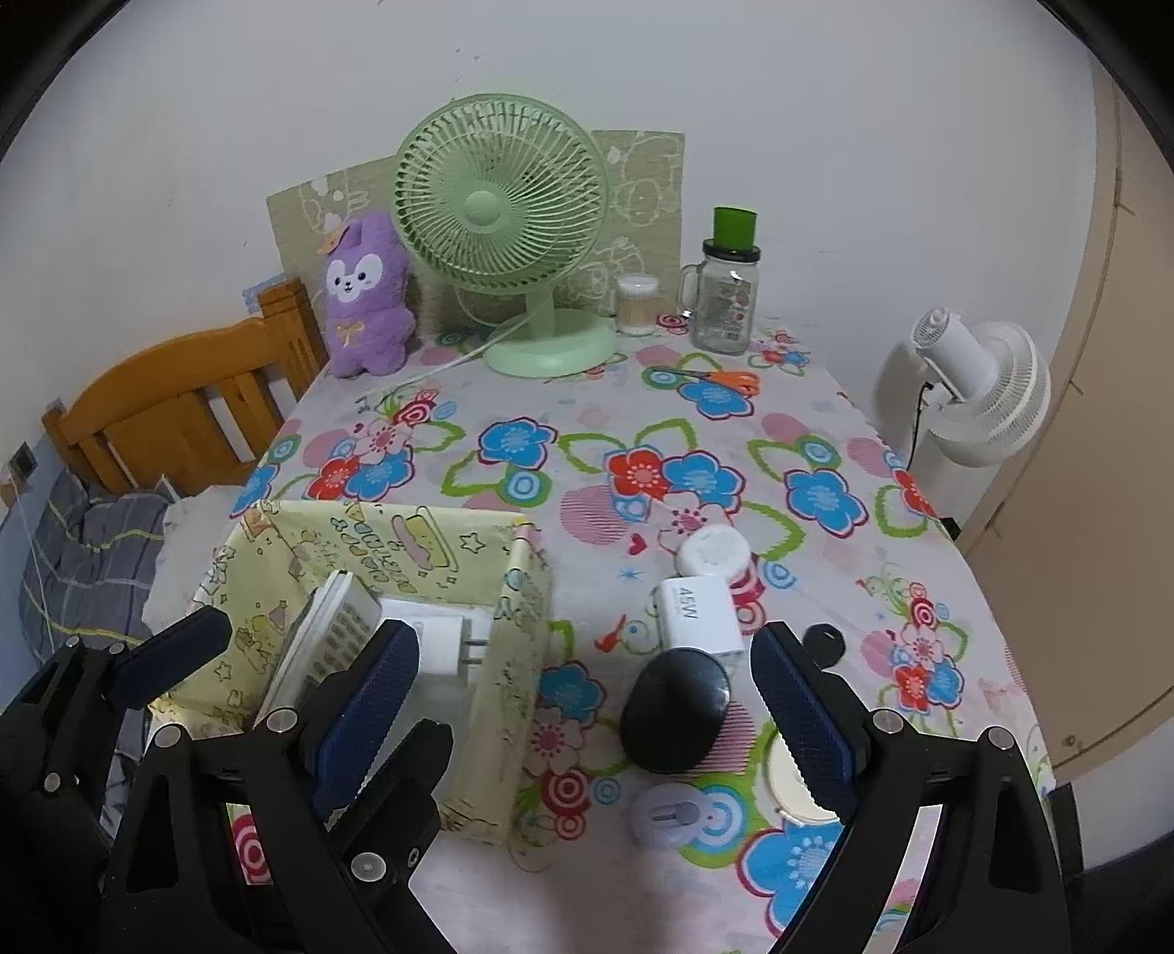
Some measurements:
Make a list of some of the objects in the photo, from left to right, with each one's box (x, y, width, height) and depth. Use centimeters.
1. purple plush toy: [323, 211, 92, 166], 50.5 cm
2. green desk fan: [392, 93, 224, 284], 32.6 cm
3. white power adapter: [405, 616, 82, 66], 24.4 cm
4. black oval object: [619, 647, 112, 127], 21.9 cm
5. white power adapter: [655, 575, 90, 100], 26.5 cm
6. orange scissors: [655, 367, 106, 30], 49.3 cm
7. white round container: [675, 524, 77, 60], 30.4 cm
8. glass mason jar: [677, 240, 84, 115], 49.1 cm
9. black round cap: [703, 239, 58, 24], 44.9 cm
10. white round disc: [765, 735, 73, 91], 20.4 cm
11. black round cap: [801, 623, 45, 47], 26.4 cm

